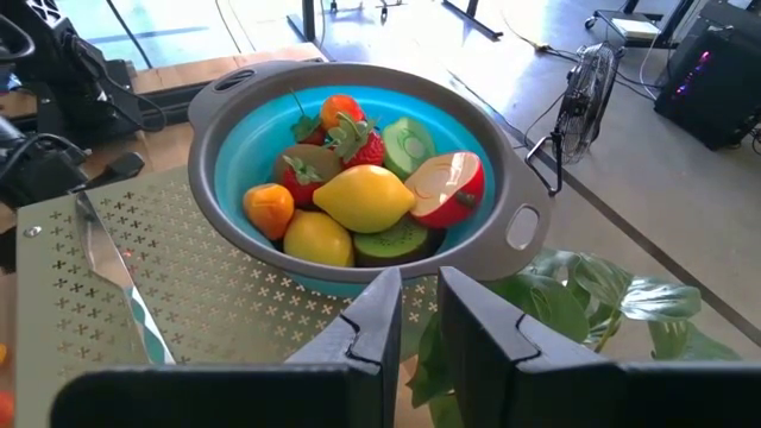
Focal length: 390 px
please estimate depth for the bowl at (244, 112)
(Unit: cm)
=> 26.5
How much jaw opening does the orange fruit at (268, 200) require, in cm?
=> 2.8
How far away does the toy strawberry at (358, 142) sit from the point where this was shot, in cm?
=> 25.1
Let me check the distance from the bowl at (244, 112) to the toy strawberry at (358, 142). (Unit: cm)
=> 8.4
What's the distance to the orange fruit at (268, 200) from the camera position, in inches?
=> 9.1
